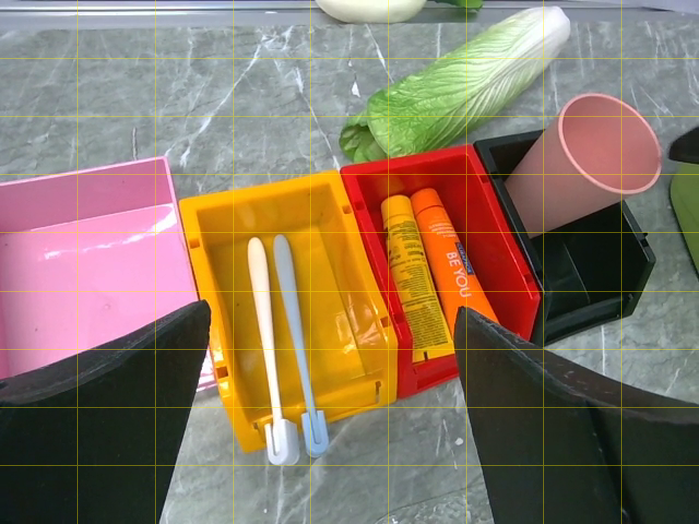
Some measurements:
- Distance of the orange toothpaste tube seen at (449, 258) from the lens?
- 36.5 centimeters
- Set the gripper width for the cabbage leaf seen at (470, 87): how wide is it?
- 7.3 centimeters
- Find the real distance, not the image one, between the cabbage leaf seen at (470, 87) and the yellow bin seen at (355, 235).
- 18.6 centimeters
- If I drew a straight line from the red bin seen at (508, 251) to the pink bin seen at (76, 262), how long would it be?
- 34.7 centimeters
